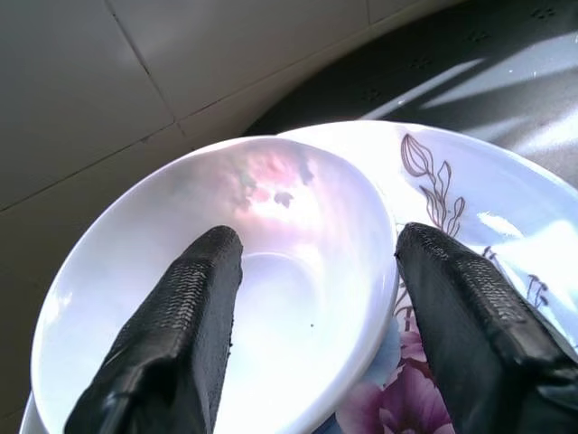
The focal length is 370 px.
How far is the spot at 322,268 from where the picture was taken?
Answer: about 6.3 inches
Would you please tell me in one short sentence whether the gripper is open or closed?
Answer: The gripper is open, with its two fingers apart.
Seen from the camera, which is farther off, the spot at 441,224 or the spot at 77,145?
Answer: the spot at 77,145
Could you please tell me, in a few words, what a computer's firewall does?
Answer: Filters network traffic
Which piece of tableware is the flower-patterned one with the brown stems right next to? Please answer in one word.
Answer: Bowl
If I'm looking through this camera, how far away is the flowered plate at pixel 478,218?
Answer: about 5.7 inches
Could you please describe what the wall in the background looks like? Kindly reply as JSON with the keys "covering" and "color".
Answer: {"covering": "tiles", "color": "off-white or grey"}
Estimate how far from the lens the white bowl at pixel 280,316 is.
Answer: about 6.2 inches
